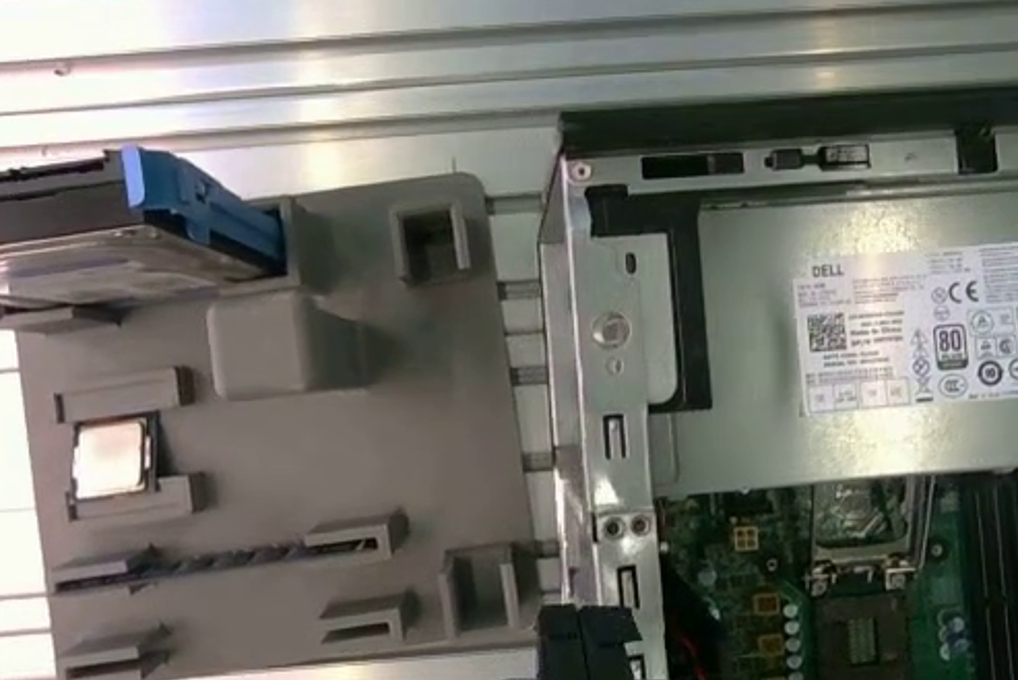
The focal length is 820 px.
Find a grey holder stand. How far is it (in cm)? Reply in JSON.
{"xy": [329, 509], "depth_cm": 36.6}
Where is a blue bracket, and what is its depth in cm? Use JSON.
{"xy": [164, 182], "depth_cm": 22.0}
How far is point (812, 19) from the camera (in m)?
0.387
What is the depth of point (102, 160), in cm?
22.1
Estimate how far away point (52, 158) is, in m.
0.378
